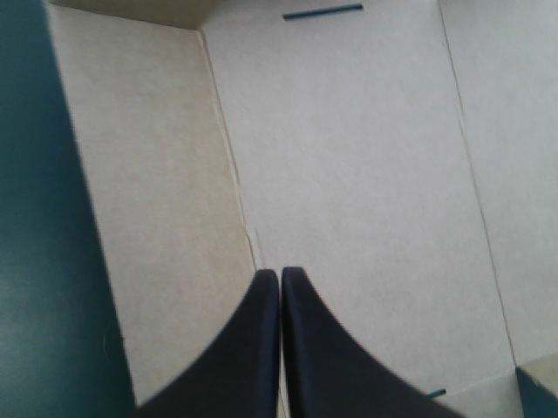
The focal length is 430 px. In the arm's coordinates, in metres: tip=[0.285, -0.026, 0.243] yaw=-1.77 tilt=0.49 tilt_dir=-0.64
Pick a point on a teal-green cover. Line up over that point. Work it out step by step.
Teal-green cover: at (63, 360)
Spot straight below the gripper: (222, 255)
Offset right in the image ~ -0.095 m
Offset up in the image ~ -0.059 m
Image right, in the arm's axes = (cos(yaw), sin(yaw)) = (cos(-1.77), sin(-1.77)) = (-0.198, -0.980)
Image up, in the arm's axes = (-sin(yaw), cos(yaw)) = (0.980, -0.198)
Move = offset right * image right + offset up * image up = -0.095 * (-0.198, -0.980) + (-0.059) * (0.980, -0.198) = (-0.039, 0.105) m
New position = tip + move = (0.285, -0.026) + (-0.039, 0.105) = (0.246, 0.079) m
Length of the move = sqrt((-0.039)**2 + 0.105**2) = 0.112 m
Already lined up (within 0.02 m)? 0.112 >= 0.02, so no
